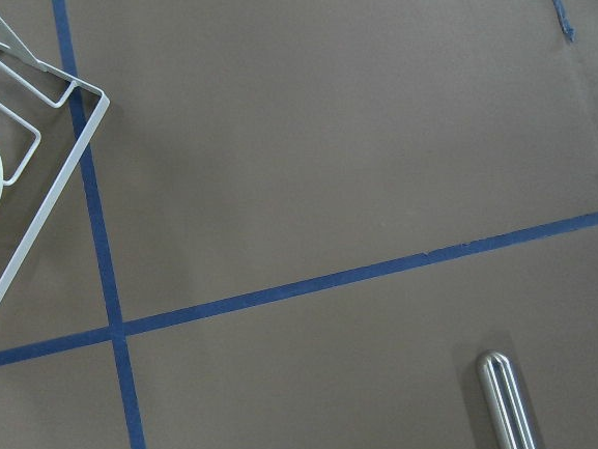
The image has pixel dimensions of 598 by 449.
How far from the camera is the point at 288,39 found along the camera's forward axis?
0.39 meters

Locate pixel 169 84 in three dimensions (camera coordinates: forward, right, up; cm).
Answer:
(37.5, -10.1, 10.9)

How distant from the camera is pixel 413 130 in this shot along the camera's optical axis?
0.38 metres

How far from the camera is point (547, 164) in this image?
0.39 m

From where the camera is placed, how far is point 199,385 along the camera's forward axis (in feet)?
1.11

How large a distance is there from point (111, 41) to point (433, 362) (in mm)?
347

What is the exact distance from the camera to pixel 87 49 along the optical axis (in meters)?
0.38

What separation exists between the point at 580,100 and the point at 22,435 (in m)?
0.49

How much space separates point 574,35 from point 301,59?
0.758 ft

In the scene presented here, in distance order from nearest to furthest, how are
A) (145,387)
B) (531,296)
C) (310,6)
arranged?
(145,387) → (531,296) → (310,6)

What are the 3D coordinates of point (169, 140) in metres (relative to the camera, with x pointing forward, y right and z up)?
(0.367, -0.099, 0.064)

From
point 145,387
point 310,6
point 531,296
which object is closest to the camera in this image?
point 145,387

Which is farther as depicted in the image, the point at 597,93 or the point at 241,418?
the point at 597,93

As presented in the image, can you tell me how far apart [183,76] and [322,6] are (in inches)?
4.98

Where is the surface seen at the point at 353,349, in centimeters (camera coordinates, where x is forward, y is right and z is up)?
(35.1, 4.0, -9.2)

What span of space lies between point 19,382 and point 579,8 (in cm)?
52.9

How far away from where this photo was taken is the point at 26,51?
34.2cm

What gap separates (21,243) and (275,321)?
0.19 meters

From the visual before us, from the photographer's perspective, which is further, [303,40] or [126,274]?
[303,40]

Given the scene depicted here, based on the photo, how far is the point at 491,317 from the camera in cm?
36.3

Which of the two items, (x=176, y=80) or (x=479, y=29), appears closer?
(x=176, y=80)

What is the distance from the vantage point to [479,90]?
394 millimetres

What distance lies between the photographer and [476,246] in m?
0.37
